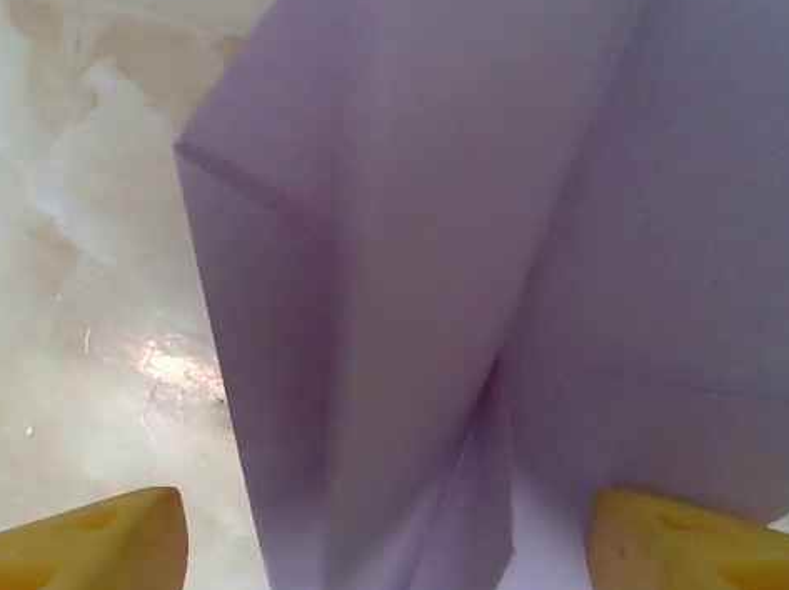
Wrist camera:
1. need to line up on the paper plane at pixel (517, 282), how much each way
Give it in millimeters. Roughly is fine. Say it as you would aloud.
Twenty millimetres to the right; twenty-seven millimetres up.
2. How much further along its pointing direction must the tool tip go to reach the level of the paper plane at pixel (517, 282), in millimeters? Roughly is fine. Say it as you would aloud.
Twenty-three millimetres.
